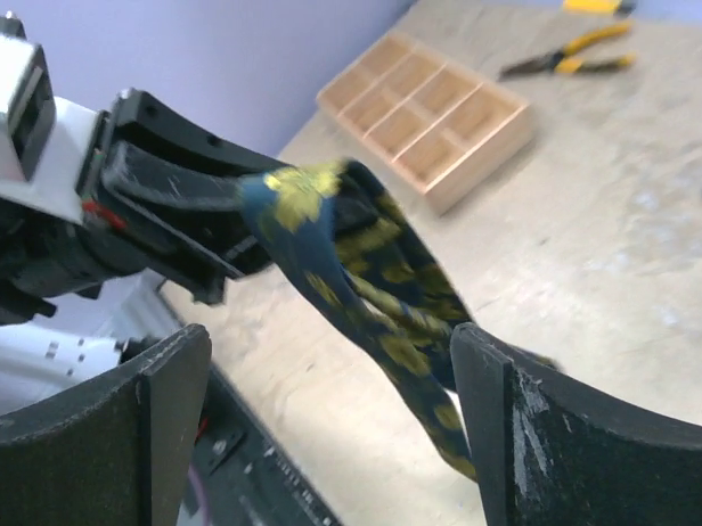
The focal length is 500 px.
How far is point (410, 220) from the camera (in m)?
0.649
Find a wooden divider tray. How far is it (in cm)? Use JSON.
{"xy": [431, 116], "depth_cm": 69.2}
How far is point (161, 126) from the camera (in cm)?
23.4
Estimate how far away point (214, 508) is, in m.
0.578
